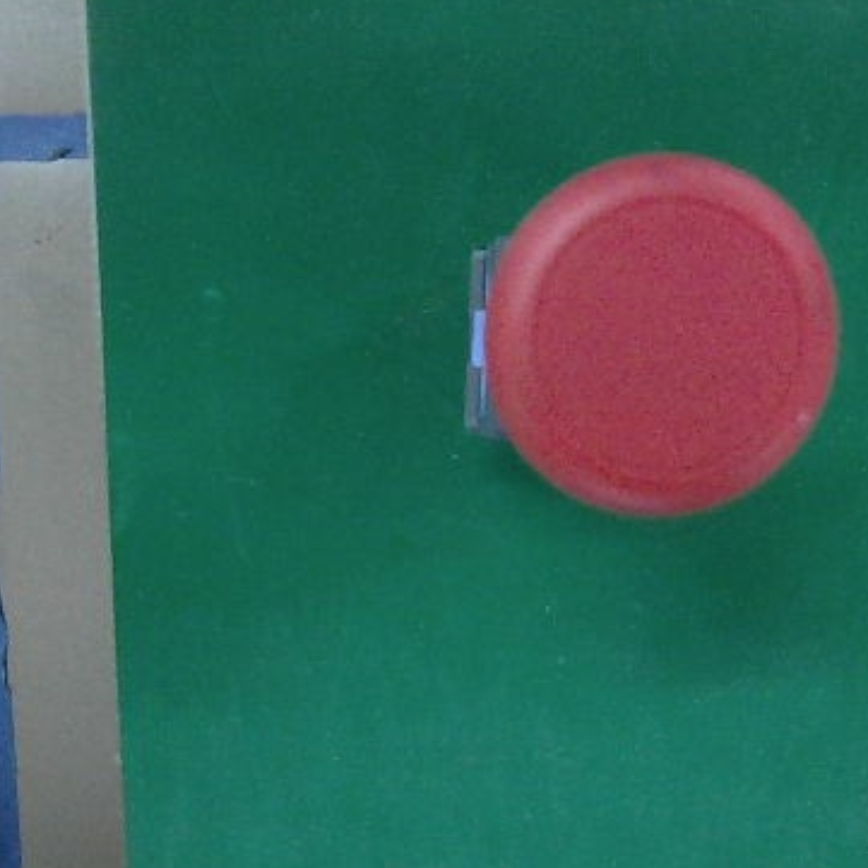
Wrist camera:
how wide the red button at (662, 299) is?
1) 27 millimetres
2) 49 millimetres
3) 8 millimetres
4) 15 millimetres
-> 2
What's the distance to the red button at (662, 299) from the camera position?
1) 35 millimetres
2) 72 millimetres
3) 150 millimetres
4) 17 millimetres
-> 3
